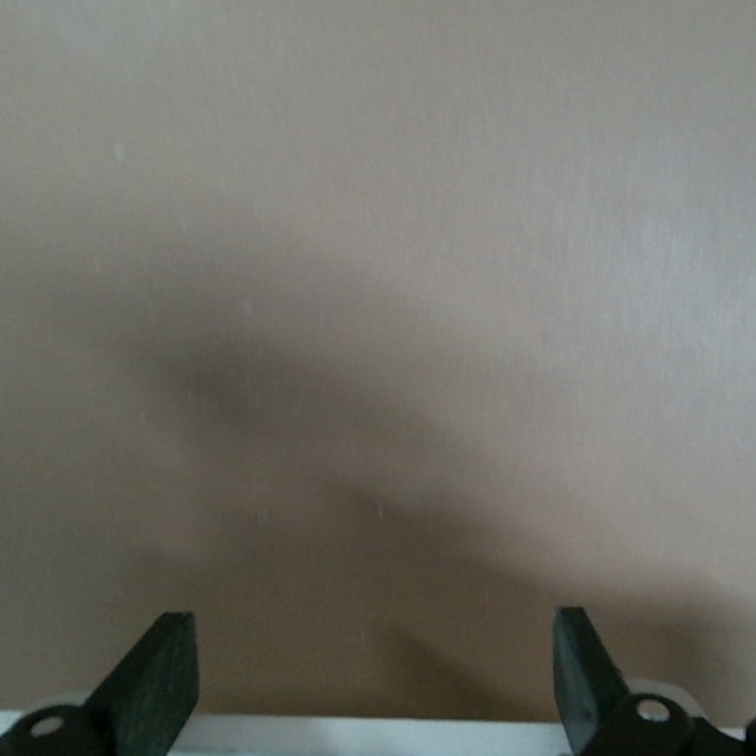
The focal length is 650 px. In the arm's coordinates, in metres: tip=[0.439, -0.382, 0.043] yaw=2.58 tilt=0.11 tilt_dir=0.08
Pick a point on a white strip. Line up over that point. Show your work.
White strip: pixel (381, 740)
Where the gripper would land: (401, 551)
Gap right in the picture: about 0.004 m
Gap up in the picture: about -0.012 m
Picture right, in the arm's axes = (cos(yaw), sin(yaw)) = (cos(2.58), sin(2.58)) = (-0.846, 0.533)
Picture up, in the arm's axes = (-sin(yaw), cos(yaw)) = (-0.533, -0.846)
Move = gap right * picture right + gap up * picture up = 0.004 * (-0.846, 0.533) + (-0.012) * (-0.533, -0.846) = (0.003, 0.012) m
Goal = tip + move = (0.439, -0.382) + (0.003, 0.012) = (0.442, -0.370) m
Length of the move = sqrt(0.003^2 + 0.012^2) = 0.012 m
Lined up to begin with (within 0.02 m)? 0.012 < 0.02, so yes
